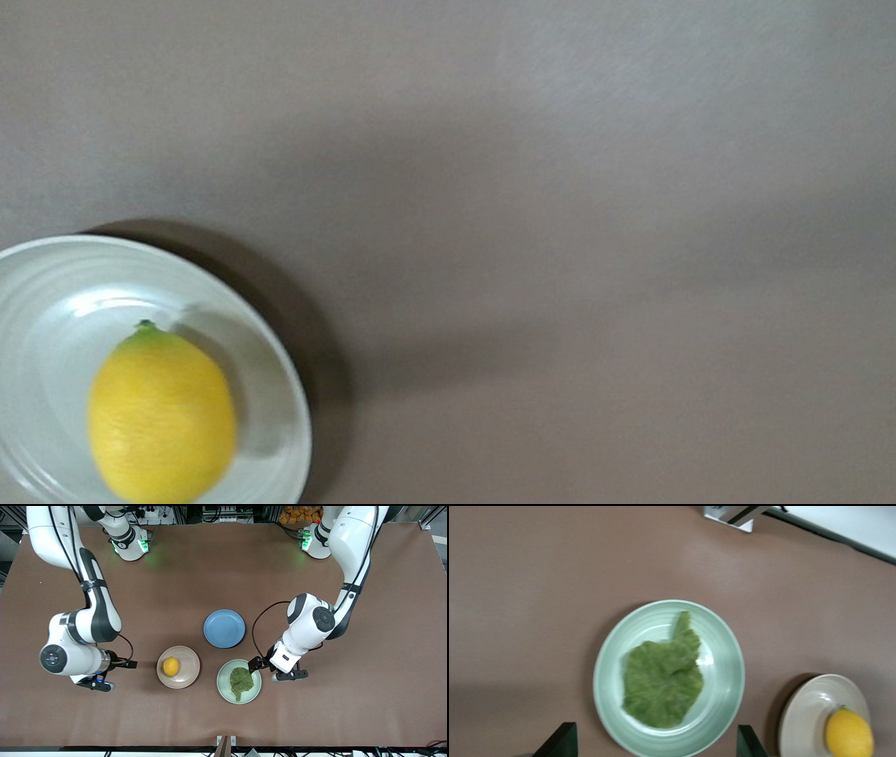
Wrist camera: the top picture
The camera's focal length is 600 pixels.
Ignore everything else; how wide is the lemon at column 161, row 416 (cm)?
6.9 cm
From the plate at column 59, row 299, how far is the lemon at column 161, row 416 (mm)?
89 mm
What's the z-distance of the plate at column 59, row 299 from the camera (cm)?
29.5 cm
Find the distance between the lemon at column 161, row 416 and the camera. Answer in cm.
26.7 cm
